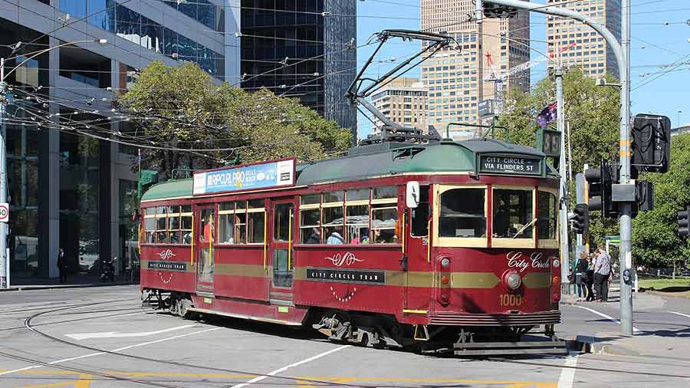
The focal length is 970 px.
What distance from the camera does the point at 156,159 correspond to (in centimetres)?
4903

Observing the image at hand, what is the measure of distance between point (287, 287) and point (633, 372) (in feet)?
23.8

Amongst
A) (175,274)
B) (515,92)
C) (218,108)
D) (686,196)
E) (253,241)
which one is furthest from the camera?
(515,92)

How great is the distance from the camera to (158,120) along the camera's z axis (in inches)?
1735

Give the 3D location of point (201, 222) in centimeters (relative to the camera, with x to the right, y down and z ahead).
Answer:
(-320, 64, 2158)

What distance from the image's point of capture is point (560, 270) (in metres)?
15.7

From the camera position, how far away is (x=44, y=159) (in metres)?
46.1

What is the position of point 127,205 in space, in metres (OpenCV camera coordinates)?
(-12.46, 0.64, 55.59)

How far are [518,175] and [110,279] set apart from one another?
35.3 m

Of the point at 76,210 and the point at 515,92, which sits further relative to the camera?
the point at 515,92

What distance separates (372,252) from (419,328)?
5.23 feet

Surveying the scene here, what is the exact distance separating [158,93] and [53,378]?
34.5 m

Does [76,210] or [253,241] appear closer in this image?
[253,241]

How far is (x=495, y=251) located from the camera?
1480 cm

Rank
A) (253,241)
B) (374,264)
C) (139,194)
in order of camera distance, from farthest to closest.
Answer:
(139,194), (253,241), (374,264)

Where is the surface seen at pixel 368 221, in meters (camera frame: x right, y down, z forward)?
(0.39, 0.46, 16.03)

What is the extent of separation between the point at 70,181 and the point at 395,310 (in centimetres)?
3759

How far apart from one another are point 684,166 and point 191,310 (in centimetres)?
4293

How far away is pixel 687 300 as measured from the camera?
115 feet

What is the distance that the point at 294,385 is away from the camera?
38.6 ft

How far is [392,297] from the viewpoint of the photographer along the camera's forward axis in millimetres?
15336

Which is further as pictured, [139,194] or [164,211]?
[139,194]

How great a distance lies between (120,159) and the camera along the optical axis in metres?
54.6
